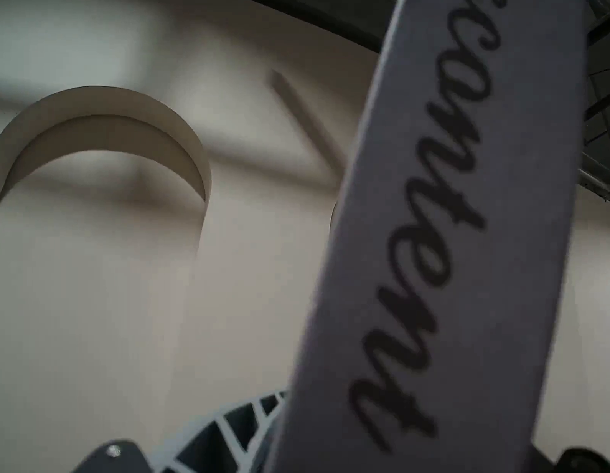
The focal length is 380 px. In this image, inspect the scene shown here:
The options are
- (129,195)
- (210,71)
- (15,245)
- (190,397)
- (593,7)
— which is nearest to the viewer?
(190,397)

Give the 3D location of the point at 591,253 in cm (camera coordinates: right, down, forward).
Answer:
(223.4, 8.5, 258.8)

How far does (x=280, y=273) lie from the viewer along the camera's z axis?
4.705 feet

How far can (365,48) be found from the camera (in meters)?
2.13

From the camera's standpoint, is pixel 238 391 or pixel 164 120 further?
pixel 164 120

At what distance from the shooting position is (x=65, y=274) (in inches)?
53.50

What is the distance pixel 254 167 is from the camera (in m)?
1.58

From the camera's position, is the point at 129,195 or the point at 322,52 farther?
the point at 322,52

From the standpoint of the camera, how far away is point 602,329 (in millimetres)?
2313

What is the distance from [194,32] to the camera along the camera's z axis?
1.75 m

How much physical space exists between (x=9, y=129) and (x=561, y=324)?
8.984ft

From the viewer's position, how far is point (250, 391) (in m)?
1.23

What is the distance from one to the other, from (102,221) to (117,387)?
63.3 centimetres

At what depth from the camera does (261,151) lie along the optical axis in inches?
63.77

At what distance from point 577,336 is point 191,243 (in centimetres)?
213.9

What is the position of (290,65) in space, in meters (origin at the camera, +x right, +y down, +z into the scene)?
(-0.079, -0.833, 1.868)

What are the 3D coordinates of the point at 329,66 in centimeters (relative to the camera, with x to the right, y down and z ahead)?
(11.8, -87.8, 196.8)

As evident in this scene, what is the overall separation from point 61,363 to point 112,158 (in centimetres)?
83.1

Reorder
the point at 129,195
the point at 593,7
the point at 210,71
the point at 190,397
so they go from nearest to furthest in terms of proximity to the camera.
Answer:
the point at 190,397 < the point at 129,195 < the point at 210,71 < the point at 593,7

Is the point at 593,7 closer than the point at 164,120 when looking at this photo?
No

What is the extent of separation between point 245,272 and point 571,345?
1838 millimetres

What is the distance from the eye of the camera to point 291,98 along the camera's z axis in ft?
5.87

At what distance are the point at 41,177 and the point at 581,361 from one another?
2.80 metres
